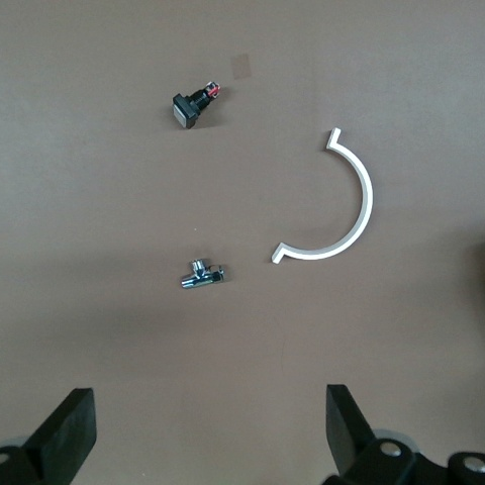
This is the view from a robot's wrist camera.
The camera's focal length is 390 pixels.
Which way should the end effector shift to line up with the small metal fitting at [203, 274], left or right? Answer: left
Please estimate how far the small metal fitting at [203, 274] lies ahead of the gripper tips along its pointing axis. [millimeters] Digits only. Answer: 380
